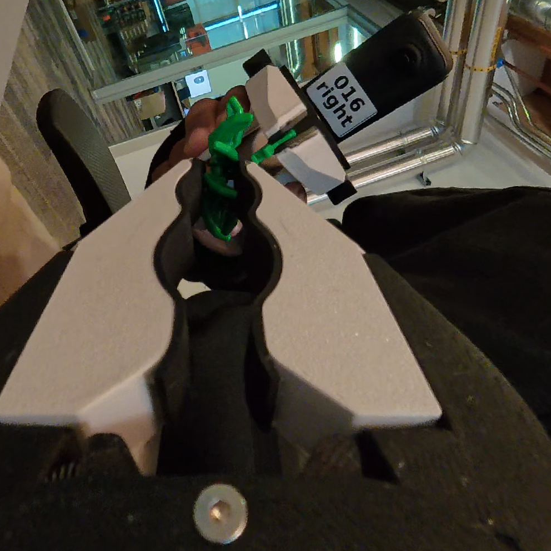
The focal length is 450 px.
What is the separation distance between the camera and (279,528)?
54mm

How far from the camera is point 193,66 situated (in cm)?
365.5

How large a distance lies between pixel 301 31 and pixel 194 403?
412.2cm

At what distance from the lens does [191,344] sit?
0.244m

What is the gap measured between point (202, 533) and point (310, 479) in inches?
0.54

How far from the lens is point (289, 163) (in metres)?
0.153

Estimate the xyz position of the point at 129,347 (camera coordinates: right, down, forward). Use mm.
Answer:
(-25, 11, 74)

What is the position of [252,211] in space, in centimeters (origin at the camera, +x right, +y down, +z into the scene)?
(-0.6, -1.7, 11.2)

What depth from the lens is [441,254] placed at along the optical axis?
31.9cm

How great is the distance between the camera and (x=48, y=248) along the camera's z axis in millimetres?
254

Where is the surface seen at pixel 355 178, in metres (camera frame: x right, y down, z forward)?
(0.538, -0.703, 3.145)

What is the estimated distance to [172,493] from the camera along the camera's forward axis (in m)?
0.055

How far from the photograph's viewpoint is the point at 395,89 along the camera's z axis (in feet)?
0.863

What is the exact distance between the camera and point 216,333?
25.4 centimetres
